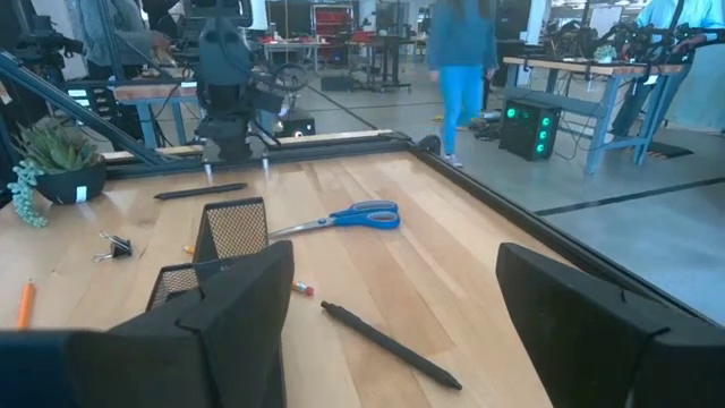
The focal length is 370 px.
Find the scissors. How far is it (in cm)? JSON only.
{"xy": [374, 214], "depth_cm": 52.0}
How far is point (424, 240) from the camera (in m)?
0.48
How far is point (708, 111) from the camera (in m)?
3.64
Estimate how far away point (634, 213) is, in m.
2.43
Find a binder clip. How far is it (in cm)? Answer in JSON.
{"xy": [119, 249], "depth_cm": 45.2}
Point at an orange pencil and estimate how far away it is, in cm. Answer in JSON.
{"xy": [28, 292], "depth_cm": 37.5}
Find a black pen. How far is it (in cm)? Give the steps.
Pixel: (341, 315)
Edges: (321, 302), (461, 388)
Apparent size = sqrt((461 - 321)^2 + (388 - 302)^2) = 164 px
Physical size: about 14.7 cm
Depth = focal length * physical size / apparent size = 370 * 14.7 / 164 = 33.2 cm
